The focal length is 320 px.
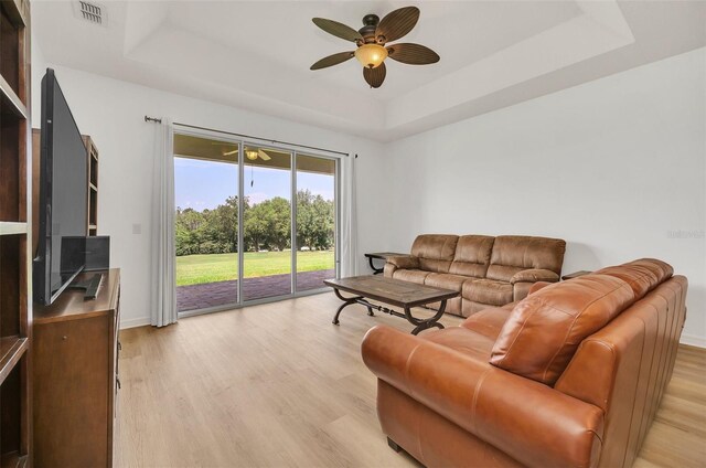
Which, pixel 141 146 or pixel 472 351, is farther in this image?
pixel 141 146

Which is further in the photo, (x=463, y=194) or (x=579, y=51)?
(x=463, y=194)

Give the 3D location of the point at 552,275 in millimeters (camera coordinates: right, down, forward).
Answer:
(2117, 440, 3355)

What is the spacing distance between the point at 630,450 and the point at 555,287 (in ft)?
2.58

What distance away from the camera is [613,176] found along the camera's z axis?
3299 mm

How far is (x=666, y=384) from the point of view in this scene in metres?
2.09

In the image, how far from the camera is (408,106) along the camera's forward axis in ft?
15.3

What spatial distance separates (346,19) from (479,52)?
1.59m

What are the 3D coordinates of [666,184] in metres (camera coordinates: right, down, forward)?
(2.98, -0.47, 3.00)

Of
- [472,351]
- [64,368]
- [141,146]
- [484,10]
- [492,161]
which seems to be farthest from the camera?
[492,161]

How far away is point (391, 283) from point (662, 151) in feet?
9.48

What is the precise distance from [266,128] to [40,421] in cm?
386

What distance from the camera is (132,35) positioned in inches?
108

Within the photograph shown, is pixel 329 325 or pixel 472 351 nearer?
pixel 472 351

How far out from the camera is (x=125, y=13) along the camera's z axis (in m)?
2.40

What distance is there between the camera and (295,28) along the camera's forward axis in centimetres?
310

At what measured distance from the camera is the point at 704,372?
2377 mm

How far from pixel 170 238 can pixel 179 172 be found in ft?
2.81

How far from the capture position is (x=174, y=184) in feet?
11.8

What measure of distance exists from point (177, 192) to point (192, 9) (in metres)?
1.91

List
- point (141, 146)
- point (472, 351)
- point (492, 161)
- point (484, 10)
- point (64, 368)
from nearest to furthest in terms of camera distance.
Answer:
point (64, 368), point (472, 351), point (484, 10), point (141, 146), point (492, 161)

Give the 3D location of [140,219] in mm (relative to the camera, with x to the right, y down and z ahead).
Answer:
(-2348, -165, 3490)

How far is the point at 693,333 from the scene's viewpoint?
2916mm
